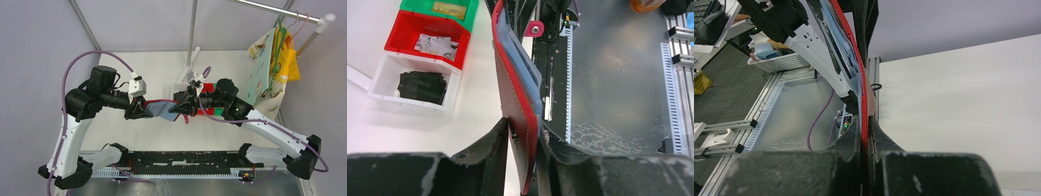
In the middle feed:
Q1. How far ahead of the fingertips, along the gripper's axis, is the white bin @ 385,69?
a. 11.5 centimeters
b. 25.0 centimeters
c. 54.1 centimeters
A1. b. 25.0 centimeters

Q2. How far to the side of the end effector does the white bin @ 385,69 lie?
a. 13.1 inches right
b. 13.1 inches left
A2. b. 13.1 inches left

